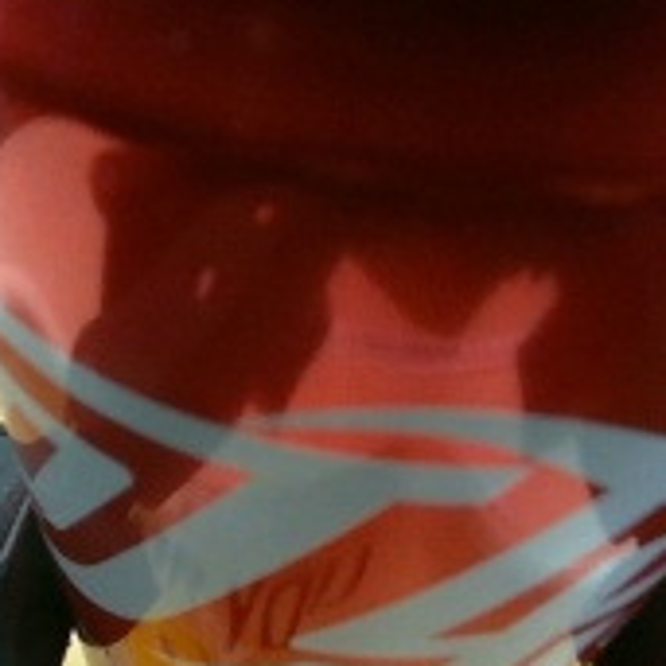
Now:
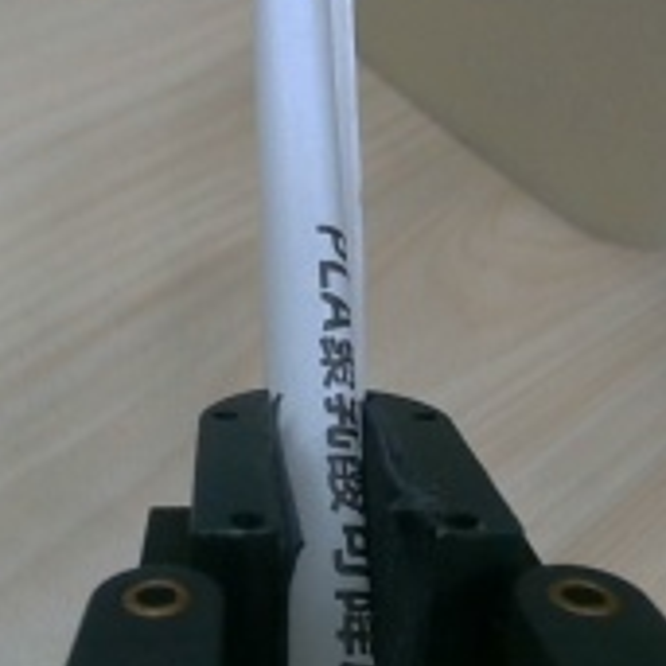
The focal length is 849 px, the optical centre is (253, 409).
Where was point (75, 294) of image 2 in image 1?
out of view
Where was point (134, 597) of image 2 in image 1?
on the gripper
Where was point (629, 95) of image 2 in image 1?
out of view
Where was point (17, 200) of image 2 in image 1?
out of view
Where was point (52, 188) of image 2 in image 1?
out of view
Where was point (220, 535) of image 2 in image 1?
on the gripper
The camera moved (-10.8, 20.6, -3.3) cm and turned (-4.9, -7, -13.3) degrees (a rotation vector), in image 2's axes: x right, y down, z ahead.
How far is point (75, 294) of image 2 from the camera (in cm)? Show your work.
Match in image 1: out of view, so can't triangulate
Depth ≈ 20.8 cm
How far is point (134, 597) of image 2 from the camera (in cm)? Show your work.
Match in image 1: it moves with the camera, so can't triangulate
Depth ≈ 7.2 cm
